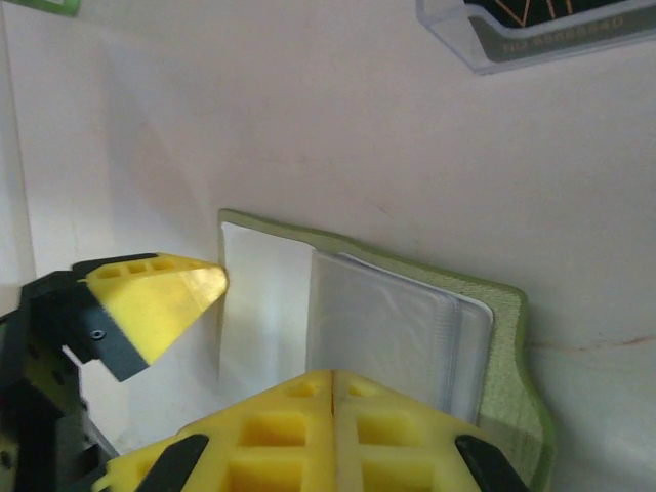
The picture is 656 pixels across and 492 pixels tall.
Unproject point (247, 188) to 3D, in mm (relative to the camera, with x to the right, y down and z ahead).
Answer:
(-38, -28, 195)

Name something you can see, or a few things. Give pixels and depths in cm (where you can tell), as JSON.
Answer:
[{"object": "card holder", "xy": [390, 328], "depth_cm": 14.5}, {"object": "clear tray", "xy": [482, 46]}]

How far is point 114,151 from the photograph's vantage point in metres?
0.306

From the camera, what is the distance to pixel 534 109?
105 mm

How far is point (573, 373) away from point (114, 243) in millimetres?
330

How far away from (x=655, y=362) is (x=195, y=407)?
0.813ft

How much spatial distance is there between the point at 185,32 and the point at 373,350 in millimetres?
193

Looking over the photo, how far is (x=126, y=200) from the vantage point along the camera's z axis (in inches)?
11.83

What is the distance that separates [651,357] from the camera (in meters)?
0.094

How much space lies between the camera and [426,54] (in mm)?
124

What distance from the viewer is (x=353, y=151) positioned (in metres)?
0.148

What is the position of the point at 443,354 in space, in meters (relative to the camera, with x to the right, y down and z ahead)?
(0.038, 0.035, 0.132)

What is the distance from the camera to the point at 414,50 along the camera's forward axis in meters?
0.127

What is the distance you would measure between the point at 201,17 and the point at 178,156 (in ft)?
0.248

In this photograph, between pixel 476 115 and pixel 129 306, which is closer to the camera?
pixel 476 115

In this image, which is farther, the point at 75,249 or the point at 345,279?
the point at 75,249

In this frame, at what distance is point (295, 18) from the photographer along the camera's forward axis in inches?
6.30

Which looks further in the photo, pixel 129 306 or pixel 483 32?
pixel 129 306
